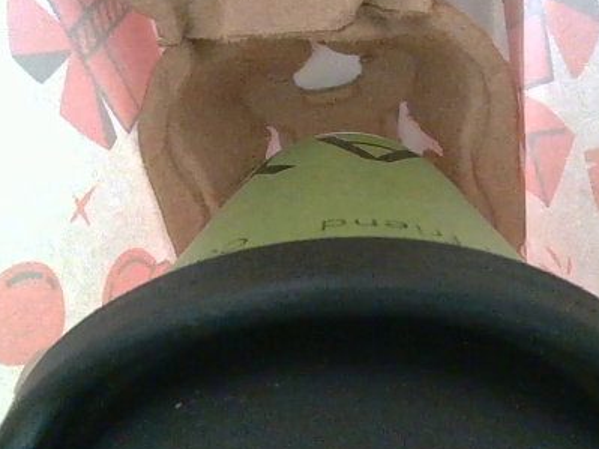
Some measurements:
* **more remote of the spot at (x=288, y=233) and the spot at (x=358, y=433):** The spot at (x=288, y=233)
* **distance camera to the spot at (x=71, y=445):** 0.069 metres
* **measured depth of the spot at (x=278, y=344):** 0.063 metres
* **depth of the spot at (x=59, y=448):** 0.068 metres
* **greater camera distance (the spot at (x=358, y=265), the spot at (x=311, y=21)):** The spot at (x=311, y=21)
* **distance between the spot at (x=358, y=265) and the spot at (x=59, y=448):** 0.041 metres
